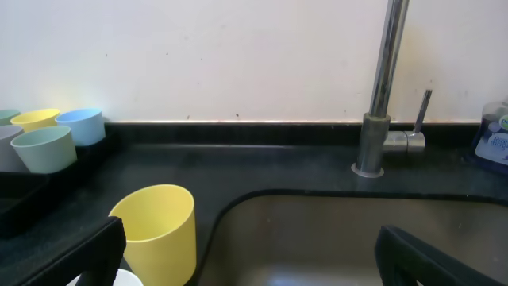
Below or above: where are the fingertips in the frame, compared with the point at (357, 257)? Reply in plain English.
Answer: In the frame, the fingertips are above the point at (357, 257).
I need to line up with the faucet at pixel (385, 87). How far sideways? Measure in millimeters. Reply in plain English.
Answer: The left/right displacement of the faucet at pixel (385, 87) relative to the tool tip is 174 millimeters to the right.
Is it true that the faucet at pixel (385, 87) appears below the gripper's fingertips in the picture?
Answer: No.
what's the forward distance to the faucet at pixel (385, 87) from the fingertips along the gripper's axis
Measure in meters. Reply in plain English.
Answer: Measured along the approach axis, the fingertips are short of the faucet at pixel (385, 87) by 0.274 meters.
